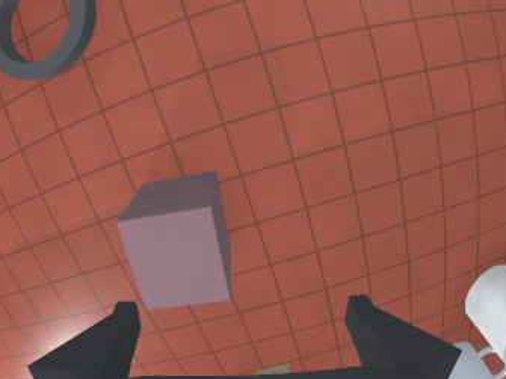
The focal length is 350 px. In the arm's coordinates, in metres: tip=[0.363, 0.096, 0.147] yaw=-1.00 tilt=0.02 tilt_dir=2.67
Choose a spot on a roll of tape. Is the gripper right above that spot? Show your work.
Roll of tape: pixel (6, 11)
Where the gripper would land: (237, 179)
Gap right in the picture ≈ -0.203 m
Gap up in the picture ≈ 0.170 m
Picture right, in the arm's axes = (cos(yaw), sin(yaw)) = (cos(-1.00), sin(-1.00)) = (0.540, -0.841)
Picture up, in the arm's axes = (-sin(yaw), cos(yaw)) = (0.841, 0.540)
Move = gap right · picture right + gap up · picture up = -0.203 · (0.540, -0.841) + 0.170 · (0.841, 0.540) = (0.033, 0.263) m
New position = tip + move = (0.363, 0.096) + (0.033, 0.263) = (0.396, 0.359) m
Distance to move = √(0.033² + 0.263²) = 0.265 m
Lined up (within 0.02 m)? 0.265 ≥ 0.02, so no
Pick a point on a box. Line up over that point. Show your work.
Box: pixel (178, 242)
Where the gripper would land: (237, 179)
Gap right in the picture ≈ -0.041 m
Gap up in the picture ≈ -0.018 m
Picture right, in the arm's axes = (cos(yaw), sin(yaw)) = (cos(-1.00), sin(-1.00)) = (0.540, -0.841)
Picture up, in the arm's axes = (-sin(yaw), cos(yaw)) = (0.841, 0.540)
Move = gap right · picture right + gap up · picture up = -0.041 · (0.540, -0.841) + (-0.018) · (0.841, 0.540) = (-0.037, 0.025) m
New position = tip + move = (0.363, 0.096) + (-0.037, 0.025) = (0.326, 0.121) m
Distance to move = √((-0.037)² + 0.025²) = 0.045 m
Already lined up (within 0.02 m)? 0.045 ≥ 0.02, so no
